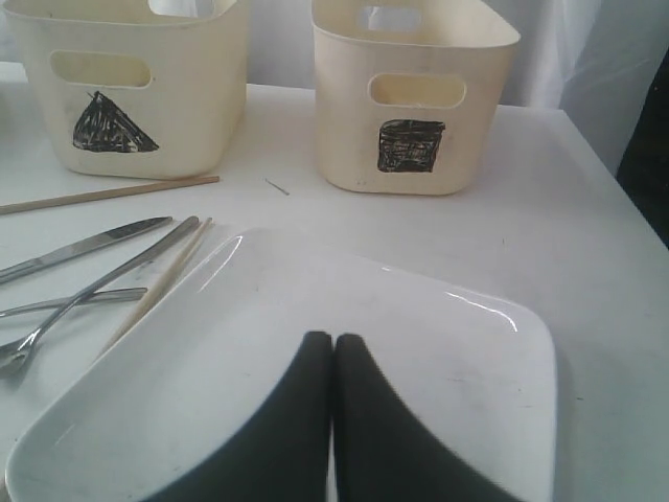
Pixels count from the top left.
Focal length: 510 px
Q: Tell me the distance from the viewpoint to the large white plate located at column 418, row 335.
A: Roughly 34.9 centimetres
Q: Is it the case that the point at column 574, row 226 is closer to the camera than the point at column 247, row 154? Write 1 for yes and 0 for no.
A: 1
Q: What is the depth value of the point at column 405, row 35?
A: Roughly 65.1 centimetres
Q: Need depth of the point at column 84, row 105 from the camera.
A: Roughly 46.6 centimetres
